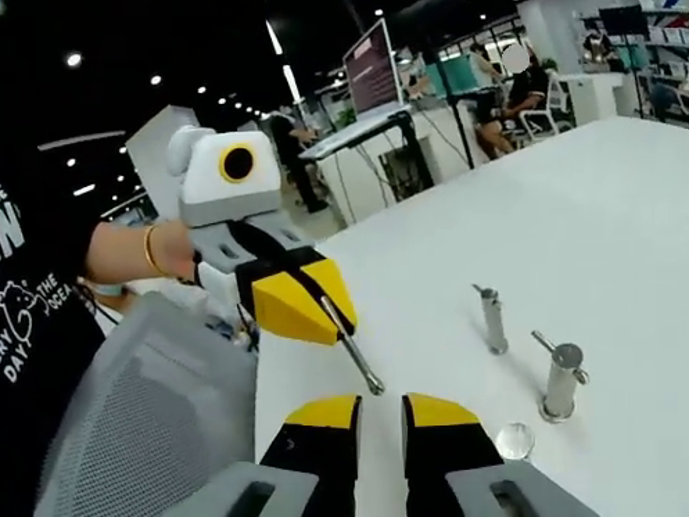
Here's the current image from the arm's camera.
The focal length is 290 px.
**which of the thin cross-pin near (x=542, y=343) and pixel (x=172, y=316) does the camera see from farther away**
Pixel (x=172, y=316).

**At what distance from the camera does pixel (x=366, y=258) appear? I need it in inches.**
~18.1in.

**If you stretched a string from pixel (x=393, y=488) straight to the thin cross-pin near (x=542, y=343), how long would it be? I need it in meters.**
~0.139m.

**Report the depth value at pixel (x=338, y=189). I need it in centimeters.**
~203.9cm.

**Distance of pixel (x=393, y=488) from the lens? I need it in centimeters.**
~15.6cm.

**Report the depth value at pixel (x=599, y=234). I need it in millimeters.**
~256mm.

